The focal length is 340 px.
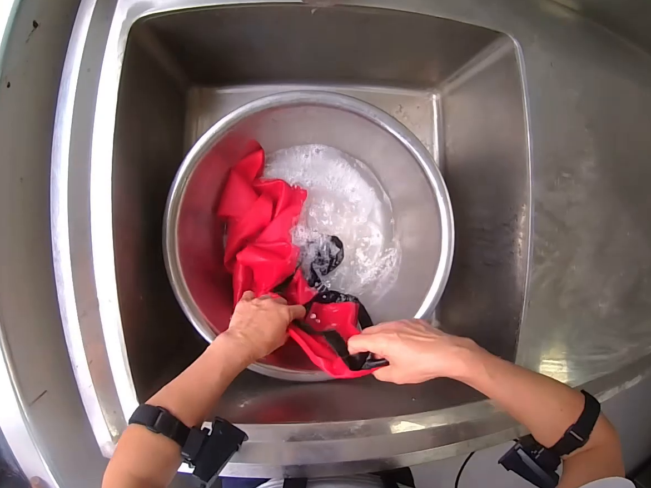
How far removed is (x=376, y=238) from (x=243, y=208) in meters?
0.24

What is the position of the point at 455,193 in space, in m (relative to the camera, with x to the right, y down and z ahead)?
(0.241, -0.092, 0.597)

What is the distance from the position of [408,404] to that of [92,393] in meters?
0.42

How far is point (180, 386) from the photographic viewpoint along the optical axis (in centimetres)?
29.8

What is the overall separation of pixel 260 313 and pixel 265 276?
0.14m

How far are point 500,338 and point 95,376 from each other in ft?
1.83

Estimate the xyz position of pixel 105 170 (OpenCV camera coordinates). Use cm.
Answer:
(-24.7, -8.0, 32.0)

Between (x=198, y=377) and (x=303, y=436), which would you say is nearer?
(x=198, y=377)

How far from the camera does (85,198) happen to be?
31.6cm

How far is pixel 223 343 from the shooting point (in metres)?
0.37

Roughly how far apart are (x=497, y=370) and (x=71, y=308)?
0.47 metres

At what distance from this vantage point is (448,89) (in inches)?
22.37

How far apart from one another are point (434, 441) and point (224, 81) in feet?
2.23

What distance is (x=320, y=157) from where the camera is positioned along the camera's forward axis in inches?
23.11

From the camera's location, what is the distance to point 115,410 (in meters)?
0.35

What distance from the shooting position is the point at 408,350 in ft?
1.08

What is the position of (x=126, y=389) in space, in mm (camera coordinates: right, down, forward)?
(-252, 186, 350)

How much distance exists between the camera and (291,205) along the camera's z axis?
1.917 feet

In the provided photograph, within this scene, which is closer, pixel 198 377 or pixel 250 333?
pixel 198 377

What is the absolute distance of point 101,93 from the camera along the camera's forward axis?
0.31 metres
